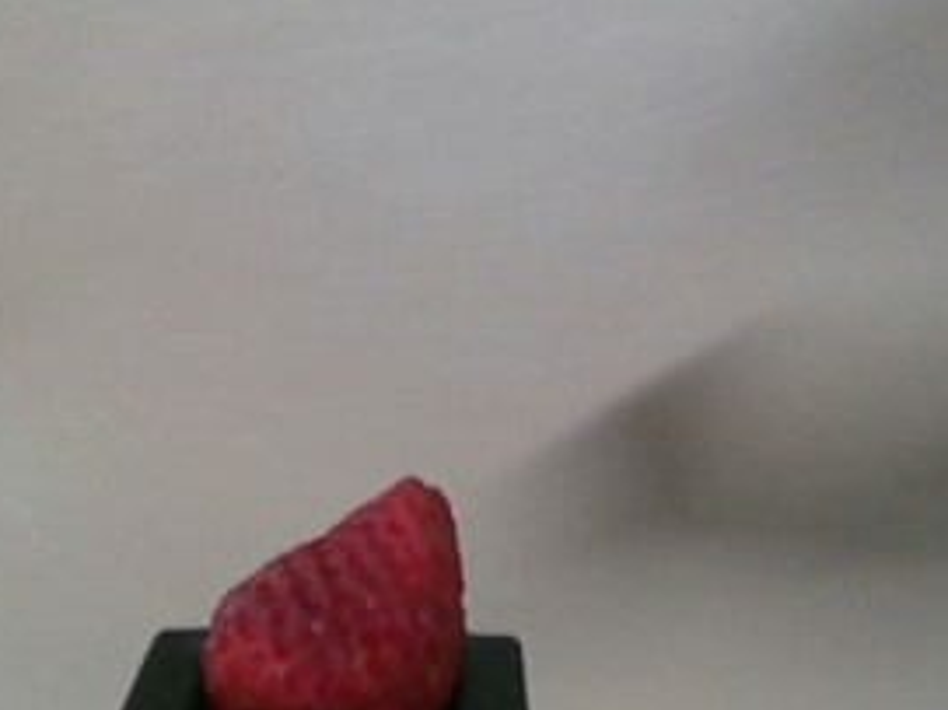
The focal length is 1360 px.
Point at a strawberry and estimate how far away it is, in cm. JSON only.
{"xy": [334, 652], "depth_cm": 13.8}
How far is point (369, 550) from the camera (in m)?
0.152
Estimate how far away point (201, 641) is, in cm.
15.7
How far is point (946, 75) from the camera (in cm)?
18.4
